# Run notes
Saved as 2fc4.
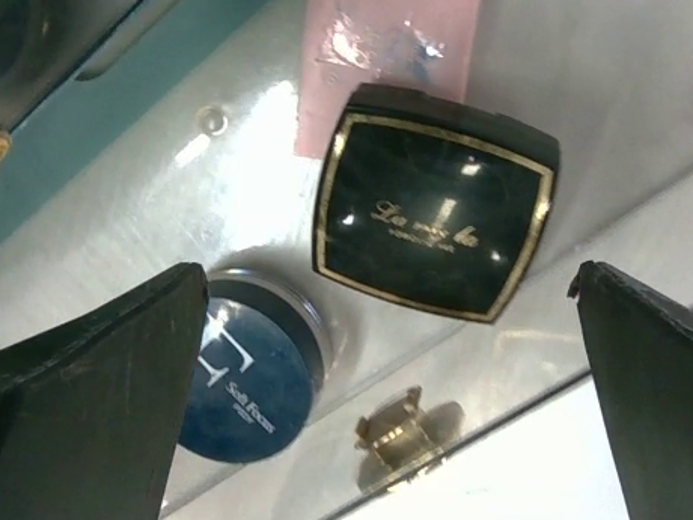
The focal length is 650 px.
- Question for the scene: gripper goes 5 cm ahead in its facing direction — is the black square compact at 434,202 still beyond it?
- no
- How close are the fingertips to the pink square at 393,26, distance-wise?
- about 8.2 cm
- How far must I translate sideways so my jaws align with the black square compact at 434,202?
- right 1.3 cm
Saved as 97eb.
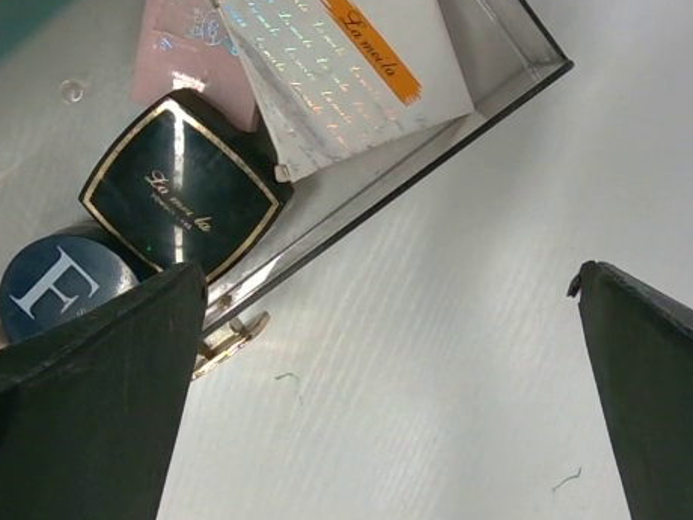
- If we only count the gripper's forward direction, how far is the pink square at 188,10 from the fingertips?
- about 13.8 cm
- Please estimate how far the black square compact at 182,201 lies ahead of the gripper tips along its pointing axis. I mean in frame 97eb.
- about 8.0 cm
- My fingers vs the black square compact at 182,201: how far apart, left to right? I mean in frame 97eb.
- left 8.2 cm
